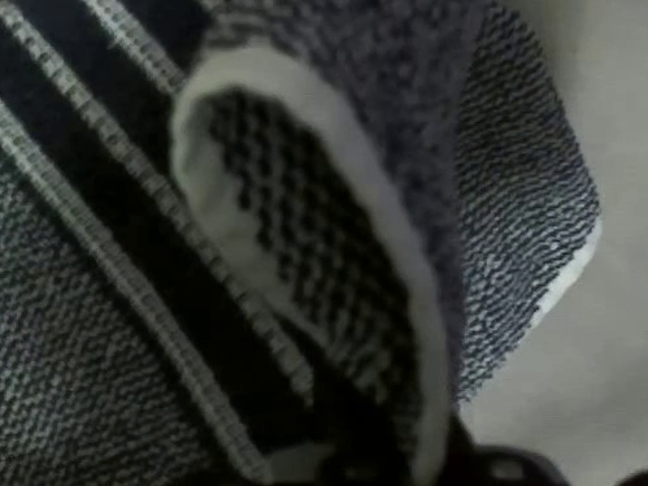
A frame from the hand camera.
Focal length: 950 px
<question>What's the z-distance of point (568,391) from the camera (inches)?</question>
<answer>It's roughly 13.3in from the lens.</answer>
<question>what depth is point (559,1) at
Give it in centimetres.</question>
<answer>I'd say 32.2cm.</answer>
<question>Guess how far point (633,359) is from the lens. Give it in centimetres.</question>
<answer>Its depth is about 34.1cm.</answer>
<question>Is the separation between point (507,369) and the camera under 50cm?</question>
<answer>yep</answer>
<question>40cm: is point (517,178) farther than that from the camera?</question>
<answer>nope</answer>
